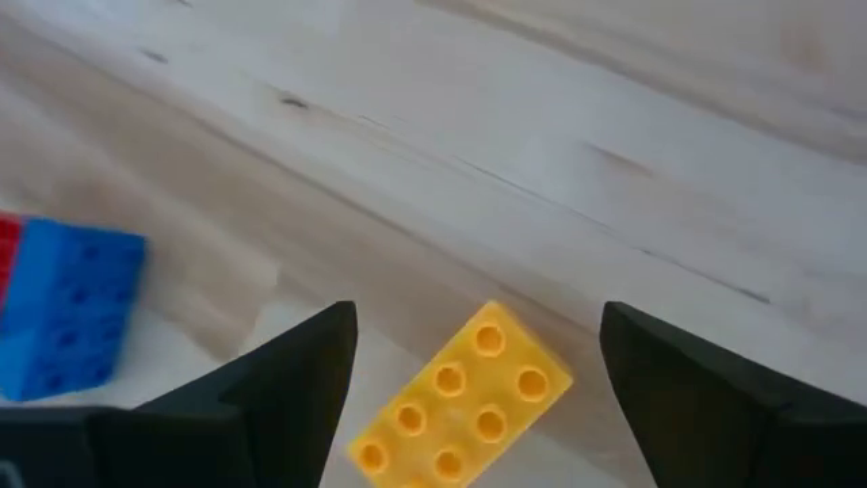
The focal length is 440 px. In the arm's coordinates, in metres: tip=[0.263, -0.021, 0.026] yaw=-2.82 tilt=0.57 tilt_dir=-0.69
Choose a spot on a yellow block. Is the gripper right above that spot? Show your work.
Yellow block: pixel (461, 399)
Going straight down, the gripper lands at: (494, 318)
Offset right in the picture ≈ -0.009 m
Offset up in the picture ≈ -0.022 m
Picture right, in the arm's axes = (cos(yaw), sin(yaw)) = (cos(-2.82), sin(-2.82)) = (-0.949, -0.316)
Picture up, in the arm's axes = (-sin(yaw), cos(yaw)) = (0.316, -0.949)
Move = offset right × picture right + offset up × picture up = -0.009 × (-0.949, -0.316) + (-0.022) × (0.316, -0.949) = (0.002, 0.024) m
Goal = tip + move = (0.263, -0.021) + (0.002, 0.024) = (0.265, 0.003) m
Distance to move = √(0.002² + 0.024²) = 0.024 m
Lined up (within 0.02 m)? 0.024 ≥ 0.02, so no
